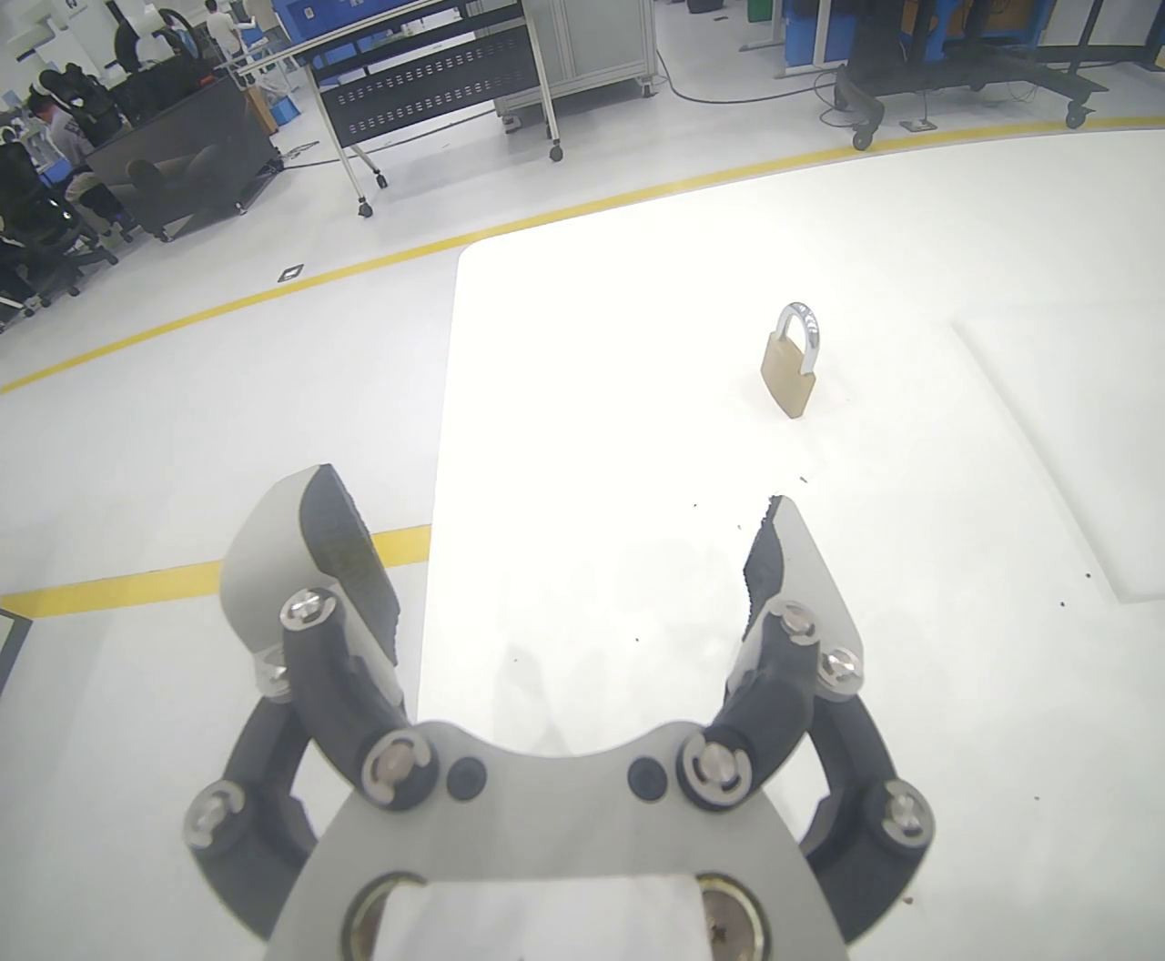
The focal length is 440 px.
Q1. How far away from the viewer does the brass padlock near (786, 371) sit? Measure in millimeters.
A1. ~259 mm

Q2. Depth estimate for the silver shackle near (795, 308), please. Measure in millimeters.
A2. ~236 mm

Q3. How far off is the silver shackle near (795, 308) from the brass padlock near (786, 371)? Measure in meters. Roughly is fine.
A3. ~0.04 m

